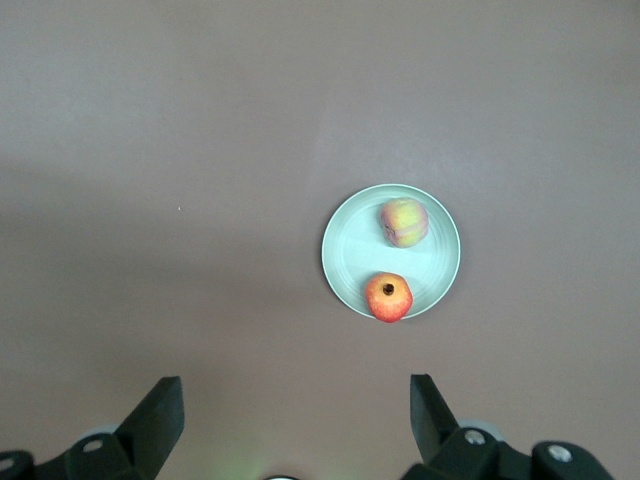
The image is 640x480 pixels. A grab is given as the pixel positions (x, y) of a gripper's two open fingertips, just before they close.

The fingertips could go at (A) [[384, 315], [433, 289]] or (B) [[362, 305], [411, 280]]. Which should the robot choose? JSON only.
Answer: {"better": "B", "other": "finger_hits_object"}

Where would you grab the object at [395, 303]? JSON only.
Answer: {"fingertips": [[362, 306], [414, 285]]}

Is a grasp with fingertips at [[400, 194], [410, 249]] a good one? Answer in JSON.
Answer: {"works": true}

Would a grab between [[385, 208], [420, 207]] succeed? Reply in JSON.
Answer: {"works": false, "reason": "too_narrow"}

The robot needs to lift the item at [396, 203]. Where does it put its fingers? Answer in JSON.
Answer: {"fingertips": [[391, 248], [416, 196]]}

